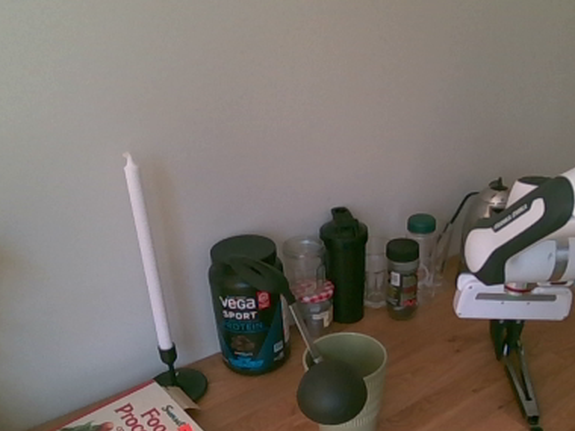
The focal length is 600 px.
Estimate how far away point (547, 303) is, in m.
1.018
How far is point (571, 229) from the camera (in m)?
0.687
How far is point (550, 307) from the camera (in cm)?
102.3
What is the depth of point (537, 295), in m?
1.012
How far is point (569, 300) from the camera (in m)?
1.008
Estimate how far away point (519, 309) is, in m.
1.024
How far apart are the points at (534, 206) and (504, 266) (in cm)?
12.7
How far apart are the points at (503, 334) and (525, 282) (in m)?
0.221
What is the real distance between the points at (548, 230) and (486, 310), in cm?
33.8
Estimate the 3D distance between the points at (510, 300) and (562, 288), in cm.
8.5
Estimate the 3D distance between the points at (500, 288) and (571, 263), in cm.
17.2
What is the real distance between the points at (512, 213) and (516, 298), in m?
0.287
